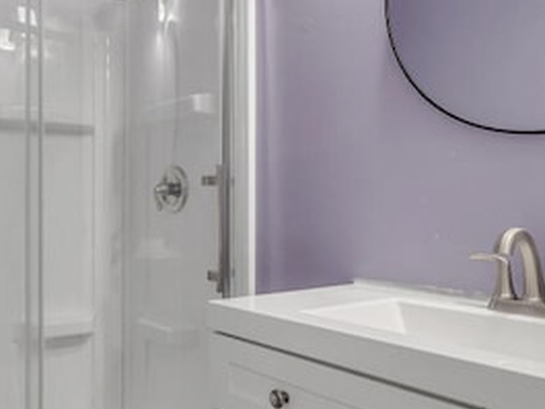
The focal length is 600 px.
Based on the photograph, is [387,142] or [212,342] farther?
[387,142]

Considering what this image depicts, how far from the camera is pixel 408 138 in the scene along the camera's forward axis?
1.53 meters

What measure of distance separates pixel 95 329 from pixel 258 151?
80 centimetres

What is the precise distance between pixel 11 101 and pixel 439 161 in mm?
1253

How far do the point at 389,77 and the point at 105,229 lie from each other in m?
1.00

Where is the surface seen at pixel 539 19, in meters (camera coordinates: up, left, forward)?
(0.37, -0.52, 1.32)

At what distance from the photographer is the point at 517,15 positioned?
4.45 feet

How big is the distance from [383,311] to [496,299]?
0.22 meters

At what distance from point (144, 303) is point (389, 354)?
1163 mm

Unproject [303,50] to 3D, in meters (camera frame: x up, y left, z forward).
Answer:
(0.45, -0.08, 1.78)

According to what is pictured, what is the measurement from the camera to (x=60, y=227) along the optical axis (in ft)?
6.05

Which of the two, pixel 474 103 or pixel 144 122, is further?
pixel 144 122

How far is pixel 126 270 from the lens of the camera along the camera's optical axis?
1.95 meters

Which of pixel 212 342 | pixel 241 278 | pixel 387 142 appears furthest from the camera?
pixel 241 278

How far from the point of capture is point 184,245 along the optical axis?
6.31 feet

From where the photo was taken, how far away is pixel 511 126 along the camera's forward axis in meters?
1.35

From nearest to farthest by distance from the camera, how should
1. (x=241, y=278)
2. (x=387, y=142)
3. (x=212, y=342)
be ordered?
(x=212, y=342) → (x=387, y=142) → (x=241, y=278)

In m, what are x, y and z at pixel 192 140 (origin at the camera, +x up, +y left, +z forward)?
(0.20, 0.26, 1.89)

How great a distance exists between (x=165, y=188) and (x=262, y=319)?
0.87 m

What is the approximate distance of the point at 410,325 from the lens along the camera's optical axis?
1380mm

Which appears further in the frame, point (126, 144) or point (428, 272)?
point (126, 144)

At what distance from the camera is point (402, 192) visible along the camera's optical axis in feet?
5.06

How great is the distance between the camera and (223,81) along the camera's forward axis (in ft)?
6.25
